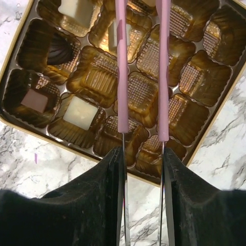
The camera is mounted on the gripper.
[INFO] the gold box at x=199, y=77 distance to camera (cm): 23.9
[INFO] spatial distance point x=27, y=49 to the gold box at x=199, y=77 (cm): 16.9
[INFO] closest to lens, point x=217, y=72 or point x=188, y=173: point x=188, y=173
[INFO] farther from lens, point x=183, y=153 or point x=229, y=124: point x=229, y=124
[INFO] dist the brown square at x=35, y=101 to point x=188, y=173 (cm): 16.3
